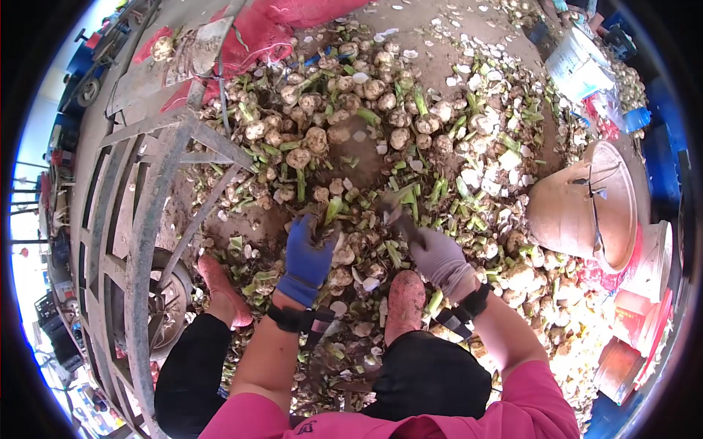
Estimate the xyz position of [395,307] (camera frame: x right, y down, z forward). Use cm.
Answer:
(9.6, 18.3, 49.1)

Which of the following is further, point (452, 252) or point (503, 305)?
point (452, 252)

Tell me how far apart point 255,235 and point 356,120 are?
1.346ft

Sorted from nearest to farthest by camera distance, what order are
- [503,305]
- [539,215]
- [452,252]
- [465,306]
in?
[503,305]
[465,306]
[452,252]
[539,215]

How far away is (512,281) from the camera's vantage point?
0.40 metres

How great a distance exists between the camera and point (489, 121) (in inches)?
17.17

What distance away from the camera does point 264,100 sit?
0.55m

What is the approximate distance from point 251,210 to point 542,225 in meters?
0.78

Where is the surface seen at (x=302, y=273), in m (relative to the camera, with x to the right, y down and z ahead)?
(-0.078, 0.069, 0.329)

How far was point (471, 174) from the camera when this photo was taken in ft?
1.67

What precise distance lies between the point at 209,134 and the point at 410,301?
1.815 ft

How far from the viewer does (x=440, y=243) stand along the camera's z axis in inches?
14.54

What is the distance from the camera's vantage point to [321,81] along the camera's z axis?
1.749ft

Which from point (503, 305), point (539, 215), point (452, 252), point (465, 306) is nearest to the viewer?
point (503, 305)

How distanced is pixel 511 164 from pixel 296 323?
2.004ft

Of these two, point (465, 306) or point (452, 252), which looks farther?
point (452, 252)

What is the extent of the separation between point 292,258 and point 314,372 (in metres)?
0.42

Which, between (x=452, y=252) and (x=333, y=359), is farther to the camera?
(x=333, y=359)

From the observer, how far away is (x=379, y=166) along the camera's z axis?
1.769 ft

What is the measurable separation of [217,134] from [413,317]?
0.58 m

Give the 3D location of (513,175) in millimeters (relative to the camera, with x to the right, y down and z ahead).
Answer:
(440, -144, 495)

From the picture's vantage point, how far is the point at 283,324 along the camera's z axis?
28.9 centimetres

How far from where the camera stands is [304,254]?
1.077 feet
